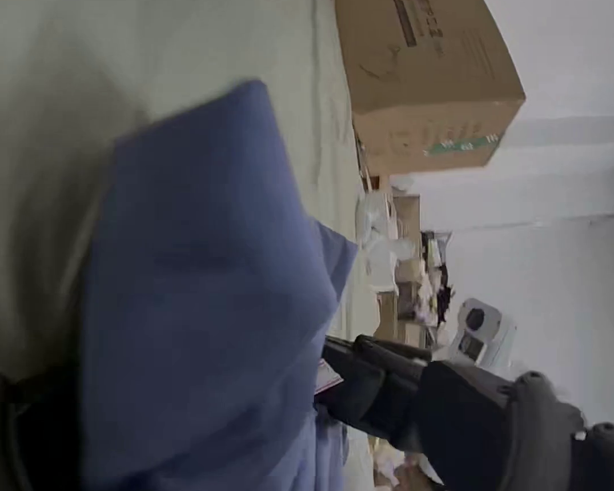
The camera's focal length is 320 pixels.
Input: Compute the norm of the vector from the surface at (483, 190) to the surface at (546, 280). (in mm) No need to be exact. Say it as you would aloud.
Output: one thousand ten millimetres
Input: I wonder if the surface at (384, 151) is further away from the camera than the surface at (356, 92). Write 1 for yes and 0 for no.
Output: 1
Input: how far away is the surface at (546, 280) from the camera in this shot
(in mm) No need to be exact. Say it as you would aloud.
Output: two thousand four hundred fifty-one millimetres
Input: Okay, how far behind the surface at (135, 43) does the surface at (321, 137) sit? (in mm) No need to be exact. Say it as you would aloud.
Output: two hundred seventy-six millimetres
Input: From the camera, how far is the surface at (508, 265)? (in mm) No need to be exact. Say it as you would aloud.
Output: two thousand five hundred sixty-two millimetres
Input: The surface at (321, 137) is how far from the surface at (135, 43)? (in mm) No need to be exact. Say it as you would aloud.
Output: two hundred ninety-two millimetres
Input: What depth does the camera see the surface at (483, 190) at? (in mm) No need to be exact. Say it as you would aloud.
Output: two thousand six hundred thirteen millimetres
